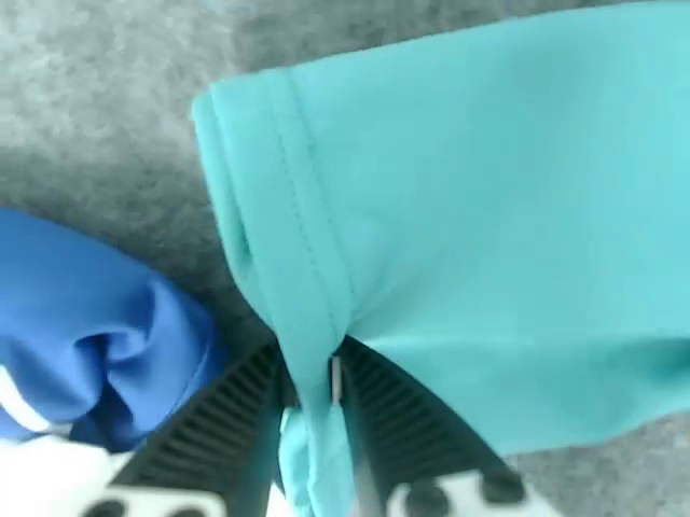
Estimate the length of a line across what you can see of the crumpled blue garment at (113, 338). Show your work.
Actual span ≈ 5.5 cm
Opposite edges: (113, 249), (113, 450)
Span in pixels = 450 − 249 = 201 px
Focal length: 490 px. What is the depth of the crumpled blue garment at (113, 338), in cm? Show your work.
Distance = focal length × actual span / span in pixels = 490 × 5.5 / 201 = 13.4 cm
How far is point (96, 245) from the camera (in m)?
0.133
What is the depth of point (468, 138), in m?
0.131
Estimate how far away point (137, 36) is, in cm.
14.0
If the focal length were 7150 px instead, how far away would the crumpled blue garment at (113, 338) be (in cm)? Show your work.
Distance = focal length × actual span / span in pixels = 7150 × 5.5 / 201 = 195.6 cm
